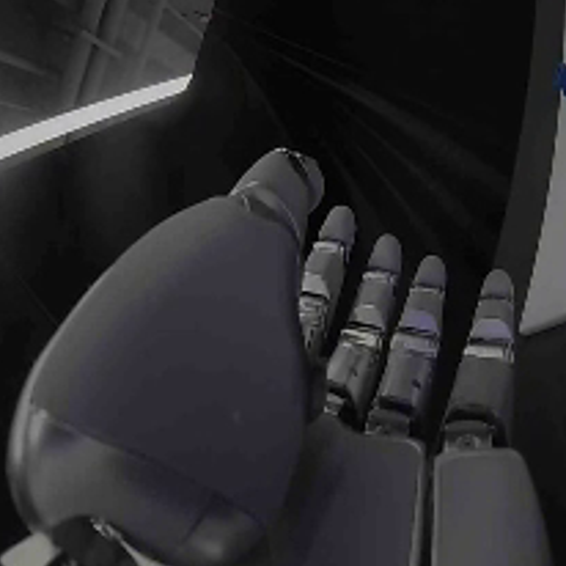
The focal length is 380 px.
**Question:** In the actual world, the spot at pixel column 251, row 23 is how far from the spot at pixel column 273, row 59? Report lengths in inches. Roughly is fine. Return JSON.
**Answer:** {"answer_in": 7}

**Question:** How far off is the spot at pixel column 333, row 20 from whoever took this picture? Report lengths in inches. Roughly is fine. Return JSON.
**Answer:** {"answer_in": 46}

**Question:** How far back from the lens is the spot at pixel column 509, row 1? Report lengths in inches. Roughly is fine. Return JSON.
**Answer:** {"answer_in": 37}

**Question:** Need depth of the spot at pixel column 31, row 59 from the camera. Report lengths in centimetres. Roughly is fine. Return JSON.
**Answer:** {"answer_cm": 181}

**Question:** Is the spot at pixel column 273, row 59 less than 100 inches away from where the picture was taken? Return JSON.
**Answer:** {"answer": true}

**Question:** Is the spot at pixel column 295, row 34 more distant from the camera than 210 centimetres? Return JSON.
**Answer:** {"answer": false}

